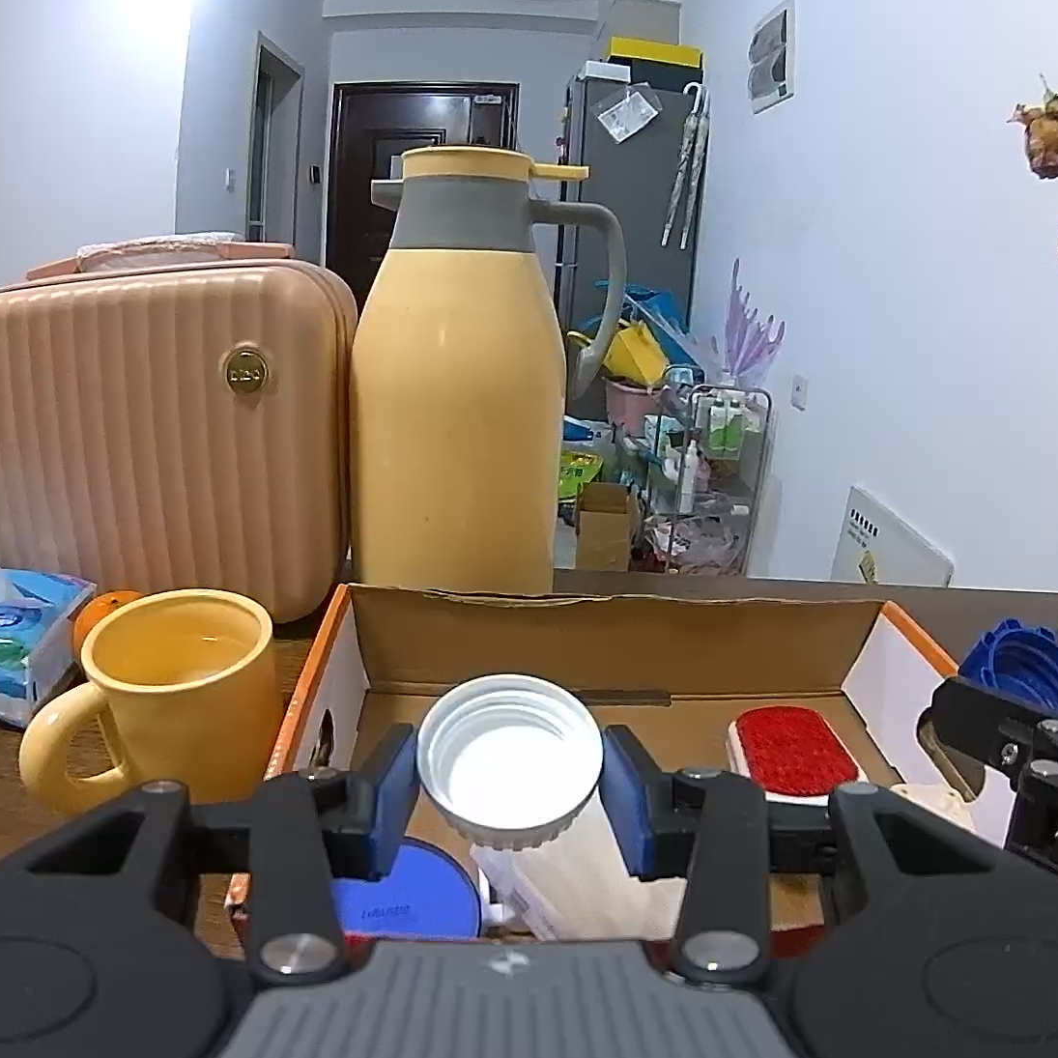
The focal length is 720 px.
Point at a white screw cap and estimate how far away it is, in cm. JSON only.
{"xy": [509, 757], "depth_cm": 15.1}
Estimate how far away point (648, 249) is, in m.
2.727
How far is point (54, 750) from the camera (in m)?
0.256
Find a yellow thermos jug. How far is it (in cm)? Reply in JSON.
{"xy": [462, 385], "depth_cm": 40.4}
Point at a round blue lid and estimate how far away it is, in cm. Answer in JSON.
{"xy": [410, 893], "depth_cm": 24.6}
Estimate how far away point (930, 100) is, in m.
1.010
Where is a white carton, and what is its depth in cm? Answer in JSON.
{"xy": [593, 876], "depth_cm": 23.0}
